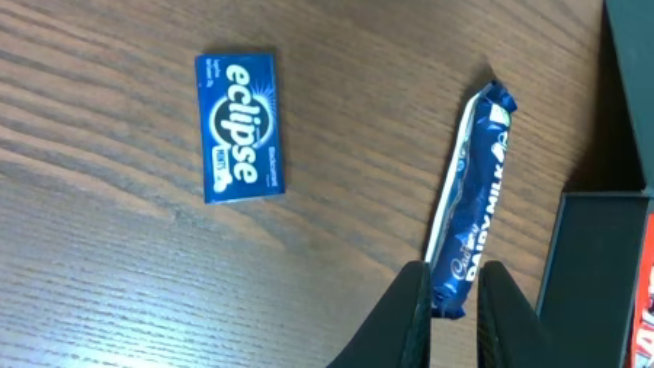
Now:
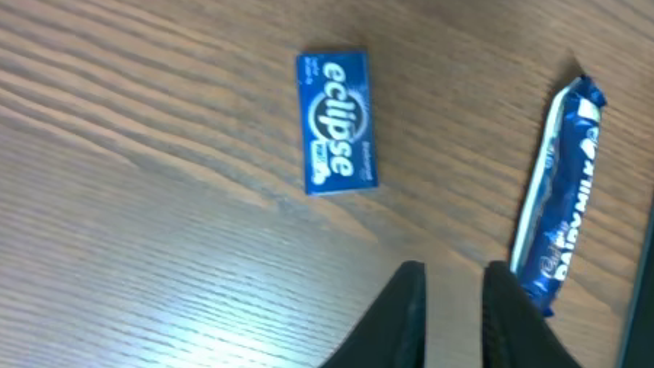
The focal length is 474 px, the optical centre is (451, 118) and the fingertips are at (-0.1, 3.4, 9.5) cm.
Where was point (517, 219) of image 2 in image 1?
[430, 223]
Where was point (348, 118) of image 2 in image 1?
[252, 123]
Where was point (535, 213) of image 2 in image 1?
[446, 216]
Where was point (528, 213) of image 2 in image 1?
[440, 216]
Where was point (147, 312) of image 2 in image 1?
[15, 339]
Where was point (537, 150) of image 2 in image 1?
[449, 154]
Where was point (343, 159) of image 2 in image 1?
[247, 165]
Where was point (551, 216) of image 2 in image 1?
[462, 218]
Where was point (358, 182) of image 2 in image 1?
[263, 189]
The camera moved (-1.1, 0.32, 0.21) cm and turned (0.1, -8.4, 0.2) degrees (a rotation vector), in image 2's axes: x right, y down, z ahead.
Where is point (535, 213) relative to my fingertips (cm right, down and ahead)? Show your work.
Same point in image 1: (446, 216)
Lens distortion: small
Without the rotation = (446, 216) rotated by (-0.1, 8.4, -0.2) degrees = (516, 218)
Disparity in x = 516 − 535 = -19 px
Pixels from centre = 516 − 451 = 65 px
Depth = (focal length × move right − pixels from centre × move ahead) ÷ disparity = (474 × (-1.1) − 65 × 0.21) ÷ (-19) = (-521.4 − 13.65) ÷ (-19) = -535.05 ÷ (-19) = 28.2 cm
Right of the camera = (x − centre x) × depth ÷ focal length = (535 − 451) × 28.2 ÷ 474 = 5.0 cm
Down from the camera = (y − centre y) × depth ÷ focal length = (213 − 118) × 28.2 ÷ 474 = 5.7 cm
Offset = (right, down, depth) − fingertips = (5.0, 5.7, 28.2) − (-0.1, 3.4, 9.5) = (5.1, 2.3, 18.7) cm
Is that point where the fingertips would close? no
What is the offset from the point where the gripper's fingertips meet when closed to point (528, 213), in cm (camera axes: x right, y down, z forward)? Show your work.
Same point in image 1: (440, 216)
Lens distortion: small
Without the rotation = (440, 216) rotated by (-0.1, 8.4, -0.2) degrees = (510, 218)
Disparity in x = 510 − 528 = -18 px
Pixels from centre = 510 − 451 = 59 px
Depth = (focal length × move right − pixels from centre × move ahead) ÷ disparity = (474 × (-1.1) − 59 × 0.21) ÷ (-18) = (-521.4 − 12.39) ÷ (-18) = -533.79 ÷ (-18) = 29.7 cm
Right of the camera = (x − centre x) × depth ÷ focal length = (528 − 451) × 29.7 ÷ 474 = 4.8 cm
Down from the camera = (y − centre y) × depth ÷ focal length = (213 − 118) × 29.7 ÷ 474 = 6.0 cm
Offset = (right, down, depth) − fingertips = (4.8, 6.0, 29.7) − (-0.1, 3.4, 9.5) = (4.9, 2.6, 20.2) cm
Is that point where the fingertips would close? no
